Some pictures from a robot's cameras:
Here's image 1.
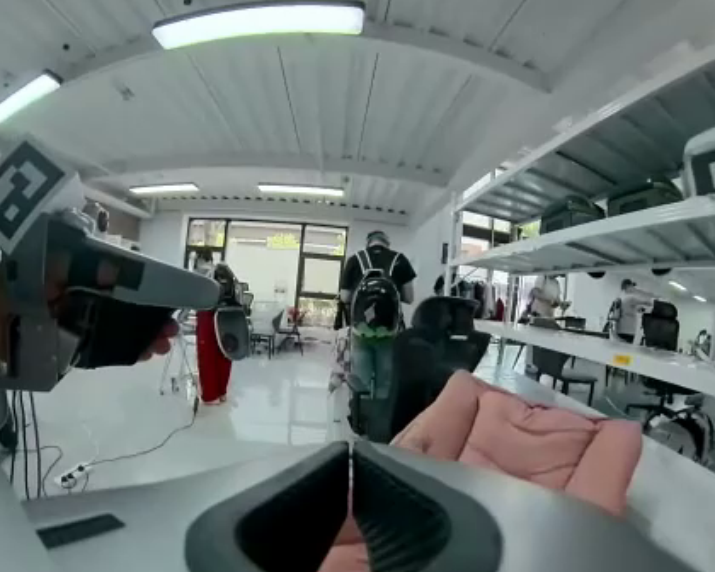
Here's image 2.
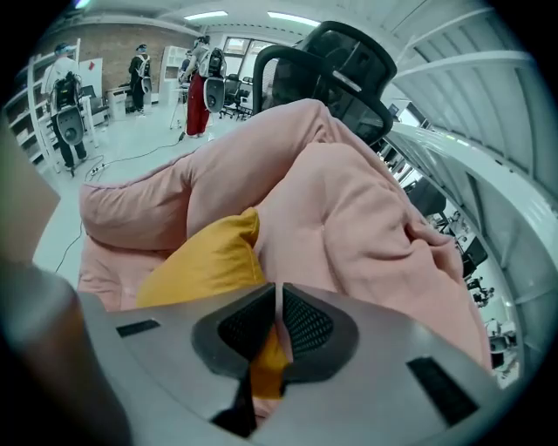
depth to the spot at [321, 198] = 0.4 ft.
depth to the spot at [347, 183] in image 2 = 0.4 ft.
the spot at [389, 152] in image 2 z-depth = 9.2 ft.
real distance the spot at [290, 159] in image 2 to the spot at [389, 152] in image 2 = 14.6 ft.
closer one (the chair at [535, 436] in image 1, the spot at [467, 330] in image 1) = The chair at [535, 436] in image 1.
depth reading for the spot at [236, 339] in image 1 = 6.4 ft.
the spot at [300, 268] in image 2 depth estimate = 0.4 ft.
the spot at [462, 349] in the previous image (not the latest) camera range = 3.5 ft.
